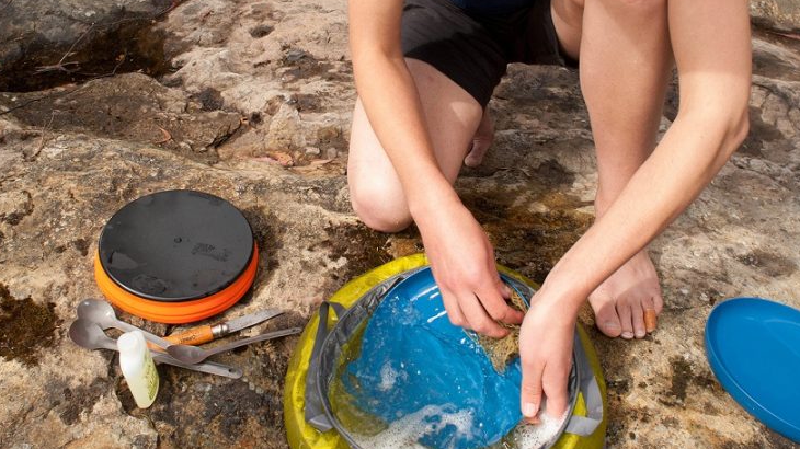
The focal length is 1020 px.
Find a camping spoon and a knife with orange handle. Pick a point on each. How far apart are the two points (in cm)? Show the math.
Camping spoon: pixel (101, 340), depth ~ 112.8 cm
Knife with orange handle: pixel (217, 329), depth ~ 115.6 cm
Offset in the image plane ~ 12.4 cm
Depth offset = 115.6 - 112.8 = 2.8 cm
Total distance = sqrt(offset in the image plane**2 + depth offset**2) = sqrt(12.4**2 + 2.8**2) = 12.7 cm
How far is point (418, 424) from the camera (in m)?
1.072
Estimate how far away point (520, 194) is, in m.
1.408
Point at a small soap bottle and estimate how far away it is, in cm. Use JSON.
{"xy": [138, 368], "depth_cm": 105.5}
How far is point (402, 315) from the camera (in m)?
1.175
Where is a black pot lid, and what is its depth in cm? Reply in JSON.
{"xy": [175, 245], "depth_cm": 121.1}
